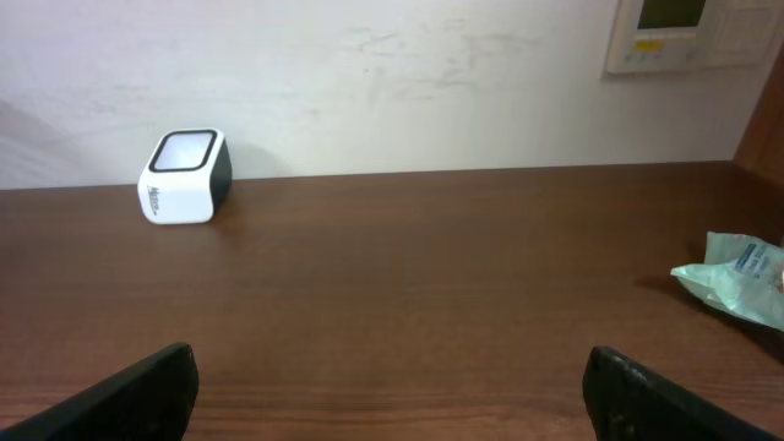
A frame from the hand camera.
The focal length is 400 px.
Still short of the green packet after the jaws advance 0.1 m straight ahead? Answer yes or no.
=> Yes.
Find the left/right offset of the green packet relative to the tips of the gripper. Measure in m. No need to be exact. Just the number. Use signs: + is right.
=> +0.28
